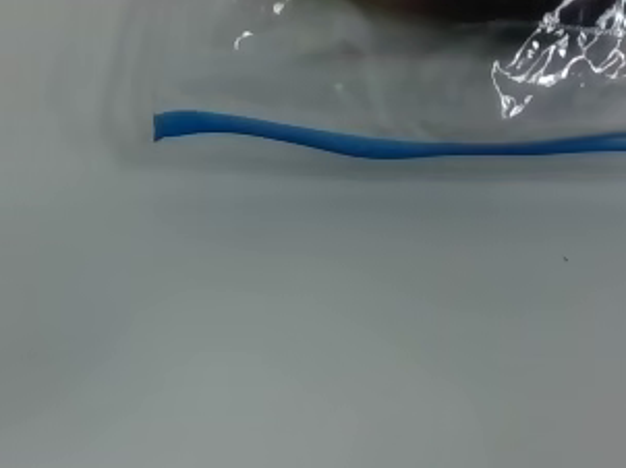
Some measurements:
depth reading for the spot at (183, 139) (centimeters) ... 52
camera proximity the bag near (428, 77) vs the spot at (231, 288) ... spot at (231, 288)
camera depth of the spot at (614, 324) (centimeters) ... 47
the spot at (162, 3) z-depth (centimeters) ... 57
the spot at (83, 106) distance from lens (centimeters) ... 53
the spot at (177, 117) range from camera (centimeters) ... 52
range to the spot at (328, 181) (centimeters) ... 51
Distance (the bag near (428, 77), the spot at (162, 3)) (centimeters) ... 13
